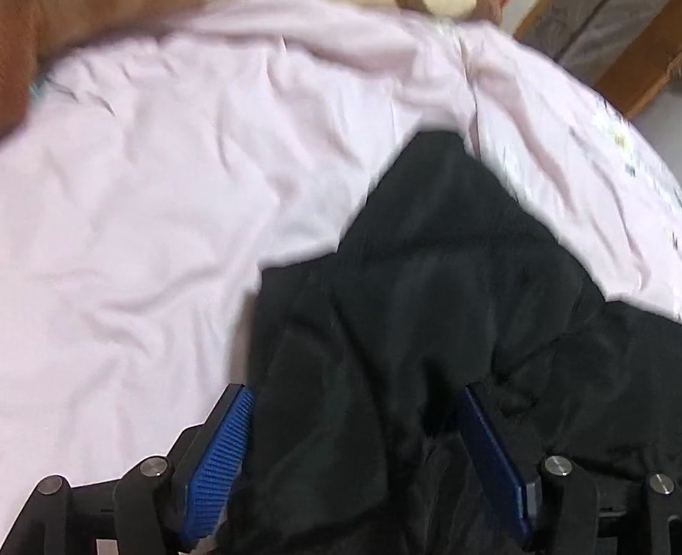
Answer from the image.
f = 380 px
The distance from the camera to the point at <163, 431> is 0.205 m.
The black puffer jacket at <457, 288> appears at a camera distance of 0.186 m.
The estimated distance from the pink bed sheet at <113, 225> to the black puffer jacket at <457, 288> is 0.253 m.
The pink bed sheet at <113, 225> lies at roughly 0.261 m from the camera.
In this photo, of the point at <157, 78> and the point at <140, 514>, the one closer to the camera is the point at <140, 514>.
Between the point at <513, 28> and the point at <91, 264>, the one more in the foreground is the point at <91, 264>.
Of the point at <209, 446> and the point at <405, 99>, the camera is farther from the point at <405, 99>.
